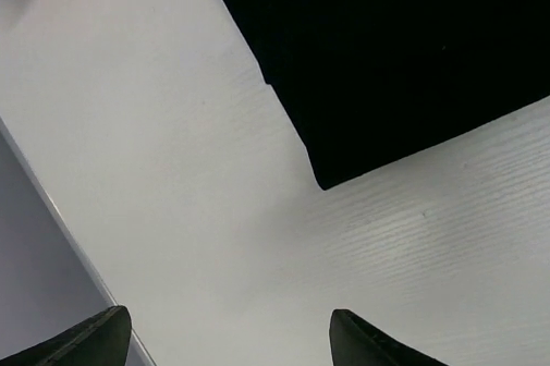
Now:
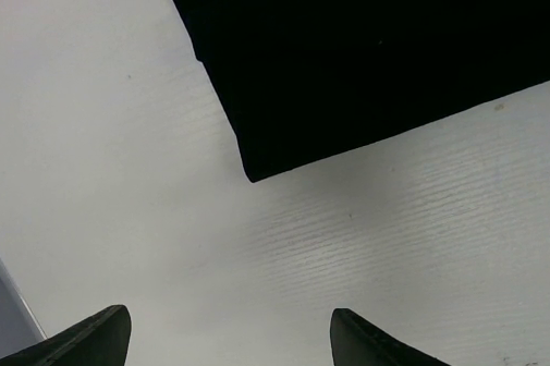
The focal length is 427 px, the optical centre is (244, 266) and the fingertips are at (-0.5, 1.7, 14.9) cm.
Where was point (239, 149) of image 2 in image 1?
[310, 160]
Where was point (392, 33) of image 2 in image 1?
[455, 35]
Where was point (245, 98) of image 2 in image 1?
[313, 112]
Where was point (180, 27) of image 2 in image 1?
[247, 53]
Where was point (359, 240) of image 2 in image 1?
[435, 237]
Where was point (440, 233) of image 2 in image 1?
[521, 225]
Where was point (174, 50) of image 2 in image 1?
[243, 74]
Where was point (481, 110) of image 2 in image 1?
out of view
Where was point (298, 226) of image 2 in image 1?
[372, 227]
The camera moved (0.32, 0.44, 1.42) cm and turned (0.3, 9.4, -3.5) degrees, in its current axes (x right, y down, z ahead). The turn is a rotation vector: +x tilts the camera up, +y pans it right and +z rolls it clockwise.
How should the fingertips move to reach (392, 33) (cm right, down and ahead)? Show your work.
In image 1: (455, 35)
Lens distortion: small
Without the rotation = (455, 35) rotated by (-0.3, -9.4, 3.5) degrees = (386, 63)
Parallax in y = 63 - 33 = 30 px
Pixels from centre = 63 - 266 = -203 px
Depth = (focal length · move down - pixels from centre · move ahead) / parallax = (427 · 0.44 - (-203) · 1.42) / 30 = (187.88 - (-288.26)) / 30 = 476.14 / 30 = 15.9 cm
Right of the camera ≈ 5.6 cm
Down from the camera ≈ -8.8 cm
Offset = (right, down, depth) - fingertips = (5.6, -8.8, 15.9) - (-0.5, 1.7, 14.9) = (6.1, -10.5, 1.0) cm
Would closing now pinch that exact spot? no
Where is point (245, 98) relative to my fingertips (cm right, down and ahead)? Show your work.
In image 1: (313, 112)
Lens distortion: small
Without the rotation = (313, 112) rotated by (-0.3, -9.4, 3.5) degrees = (251, 119)
Parallax in y = 119 - 98 = 21 px
Pixels from centre = 119 - 266 = -147 px
Depth = (focal length · move down - pixels from centre · move ahead) / parallax = (427 · 0.44 - (-147) · 1.42) / 21 = (187.88 - (-208.74)) / 21 = 396.62 / 21 = 18.9 cm
Right of the camera = (x - centre x) · depth / focal length = (245 - 244) · 18.9 / 427 = 0.0 cm
Down from the camera = (y - centre y) · depth / focal length = (98 - 266) · 18.9 / 427 = -7.4 cm
Offset = (right, down, depth) - fingertips = (0.0, -7.4, 18.9) - (-0.5, 1.7, 14.9) = (0.5, -9.1, 4.0) cm
Would closing now pinch that exact spot? no
